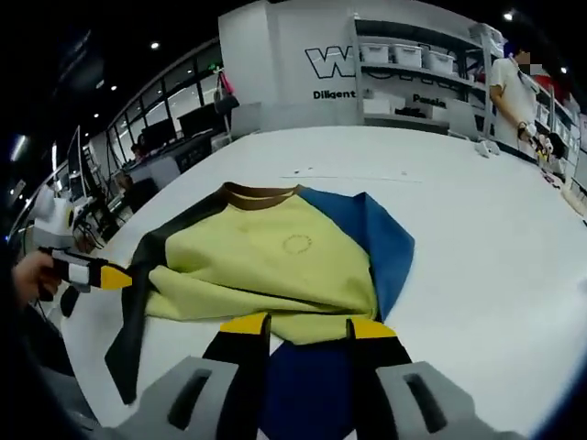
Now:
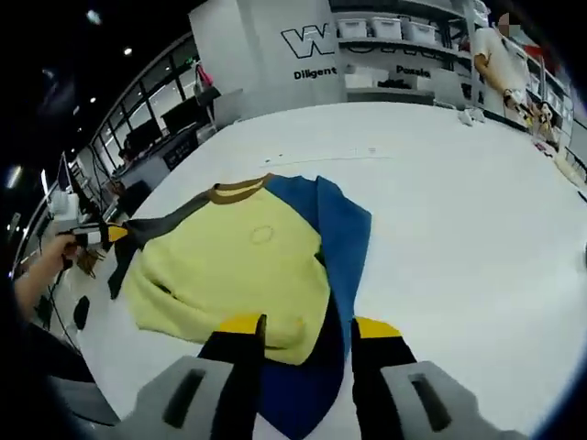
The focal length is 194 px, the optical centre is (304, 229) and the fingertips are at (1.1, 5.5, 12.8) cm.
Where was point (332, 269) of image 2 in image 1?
[379, 284]
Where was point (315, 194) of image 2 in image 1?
[359, 209]
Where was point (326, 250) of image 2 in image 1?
[375, 266]
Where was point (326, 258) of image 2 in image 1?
[376, 275]
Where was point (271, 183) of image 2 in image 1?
[303, 194]
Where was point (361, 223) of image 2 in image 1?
[407, 241]
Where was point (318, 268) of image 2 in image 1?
[367, 283]
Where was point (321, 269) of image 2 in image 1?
[369, 284]
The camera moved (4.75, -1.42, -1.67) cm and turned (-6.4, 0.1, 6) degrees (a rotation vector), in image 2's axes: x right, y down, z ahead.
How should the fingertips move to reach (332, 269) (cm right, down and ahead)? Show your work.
In image 1: (379, 284)
Lens distortion: too large to triangulate
Depth ≈ 16.5 cm
Right of the camera = (x - centre x) * depth / focal length = (332 - 304) * 16.5 / 194 = 2.4 cm
Down from the camera = (y - centre y) * depth / focal length = (269 - 229) * 16.5 / 194 = 3.4 cm
From the fingertips = (right, down, depth) - fingertips = (2.4, 3.4, 16.5) - (1.1, 5.5, 12.8) = (1.3, -2.1, 3.7) cm
Between the fingers? no
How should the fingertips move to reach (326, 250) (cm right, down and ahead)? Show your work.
In image 1: (375, 266)
Lens distortion: too large to triangulate
Depth ≈ 17.8 cm
Right of the camera = (x - centre x) * depth / focal length = (326 - 304) * 17.8 / 194 = 2.0 cm
Down from the camera = (y - centre y) * depth / focal length = (250 - 229) * 17.8 / 194 = 1.9 cm
From the fingertips = (right, down, depth) - fingertips = (2.0, 1.9, 17.8) - (1.1, 5.5, 12.8) = (0.9, -3.6, 5.0) cm
Between the fingers? no
